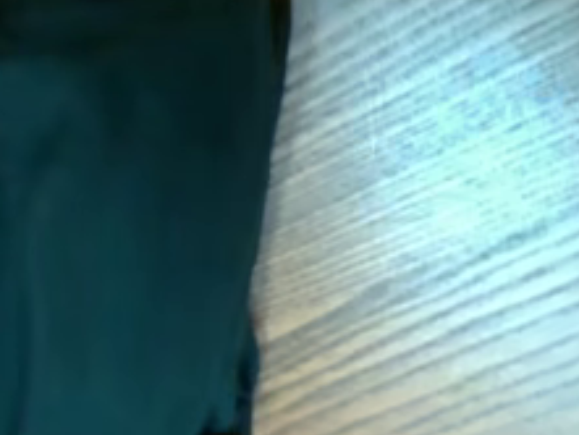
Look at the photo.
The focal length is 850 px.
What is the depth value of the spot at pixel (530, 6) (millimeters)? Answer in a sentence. In this image, the depth of the spot at pixel (530, 6) is roughly 180 mm.
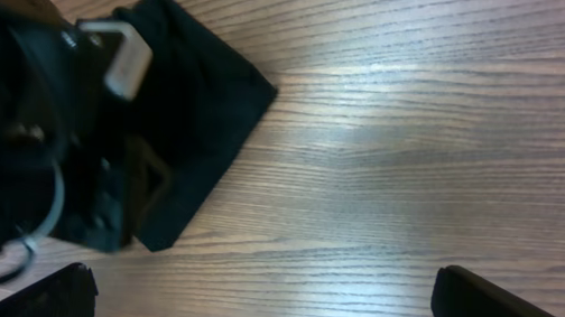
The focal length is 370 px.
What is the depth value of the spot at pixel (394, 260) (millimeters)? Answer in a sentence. In this image, the depth of the spot at pixel (394, 260) is roughly 337 mm.
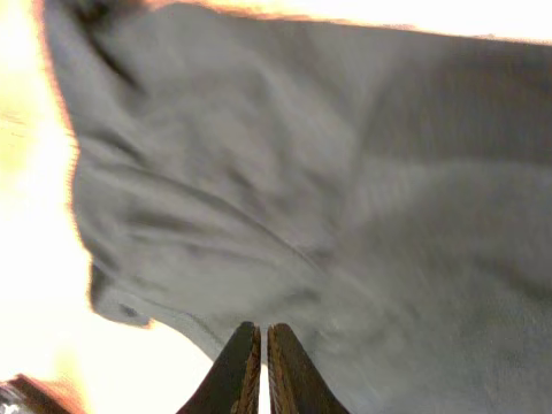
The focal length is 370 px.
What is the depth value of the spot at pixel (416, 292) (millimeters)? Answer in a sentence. In this image, the depth of the spot at pixel (416, 292) is roughly 198 mm.
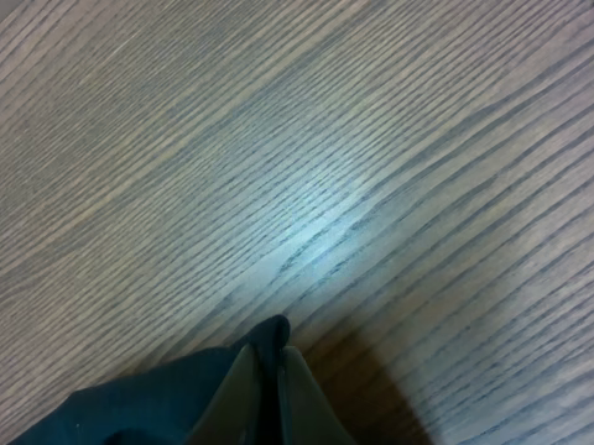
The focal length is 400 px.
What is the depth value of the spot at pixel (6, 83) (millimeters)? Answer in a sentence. In this image, the depth of the spot at pixel (6, 83) is roughly 263 mm.
